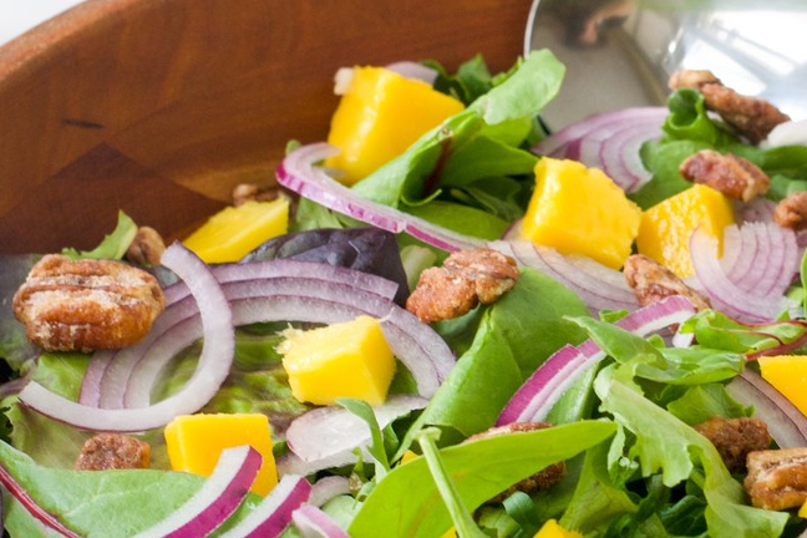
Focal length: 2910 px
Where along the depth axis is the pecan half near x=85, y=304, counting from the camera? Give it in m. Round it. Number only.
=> 0.59
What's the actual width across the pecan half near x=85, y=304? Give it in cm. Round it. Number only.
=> 2
